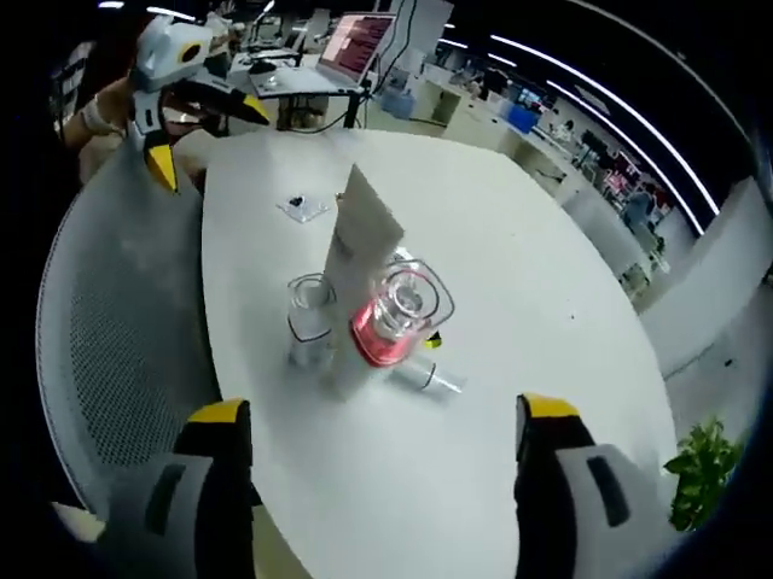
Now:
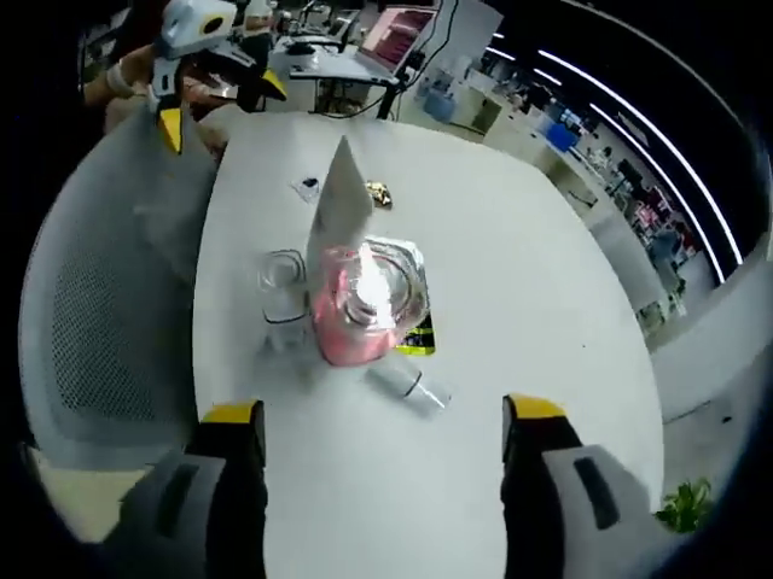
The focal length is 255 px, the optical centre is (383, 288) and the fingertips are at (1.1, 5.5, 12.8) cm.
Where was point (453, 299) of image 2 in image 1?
[456, 296]
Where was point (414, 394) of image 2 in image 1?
[431, 385]
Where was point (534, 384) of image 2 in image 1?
[536, 362]
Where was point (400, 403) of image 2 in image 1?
[419, 394]
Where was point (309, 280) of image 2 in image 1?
[340, 299]
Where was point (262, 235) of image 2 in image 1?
[263, 258]
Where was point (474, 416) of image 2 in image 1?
[486, 397]
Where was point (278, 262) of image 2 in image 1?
[307, 285]
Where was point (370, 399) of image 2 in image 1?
[393, 396]
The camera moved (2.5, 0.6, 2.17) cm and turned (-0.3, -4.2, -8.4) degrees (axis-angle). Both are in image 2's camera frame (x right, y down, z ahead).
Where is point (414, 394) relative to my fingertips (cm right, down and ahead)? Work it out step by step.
Match in image 1: (431, 385)
Lens distortion: small
Without the rotation = (431, 385) rotated by (0.3, 4.2, 8.4) degrees = (436, 392)
Disparity in x = 436 - 414 = 22 px
Pixels from centre = 436 - 383 = 53 px
Depth = (focal length · move right - pixels from centre · move ahead) / disparity = (255 · 2.5 - 53 · 2.17) / 22 = (637.5 - 115.01) / 22 = 522.49 / 22 = 23.7 cm
Right of the camera ≈ 3.1 cm
Down from the camera ≈ 10.6 cm
Offset = (right, down, depth) - fingertips = (3.1, 10.6, 23.7) - (1.1, 5.5, 12.8) = (2.0, 5.1, 10.9) cm
Between the fingers? no
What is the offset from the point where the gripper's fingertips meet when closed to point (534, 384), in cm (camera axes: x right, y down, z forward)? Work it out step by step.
Match in image 1: (536, 362)
Lens distortion: too large to triangulate
Depth by eye ≈ 28.9 cm
Right of the camera ≈ 20.9 cm
Down from the camera ≈ 13.2 cm
Offset = (right, down, depth) - fingertips = (20.9, 13.2, 28.9) - (1.1, 5.5, 12.8) = (19.8, 7.7, 16.1) cm
Between the fingers? no
